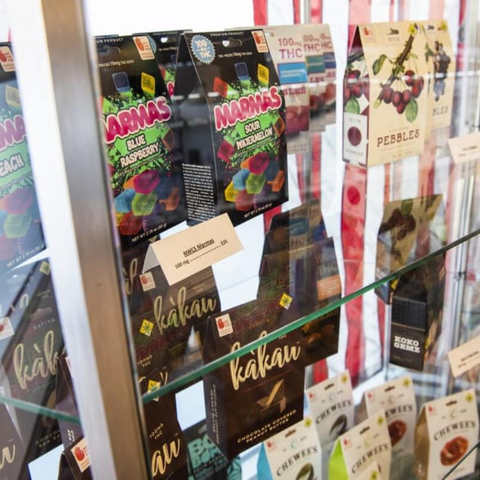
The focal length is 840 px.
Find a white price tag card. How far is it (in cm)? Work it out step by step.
Pixel: (194, 248)
Edges: (143, 269), (235, 231)
Apparent span = √((235 − 143)² + (269 − 231)²) = 100 px
Actual span ≈ 7.5 cm
Distance from the camera = focal length × actual span / apparent span = 840 × 7.5 / 100 = 63.0 cm
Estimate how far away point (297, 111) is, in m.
0.876
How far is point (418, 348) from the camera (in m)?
0.901
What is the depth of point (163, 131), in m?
0.663
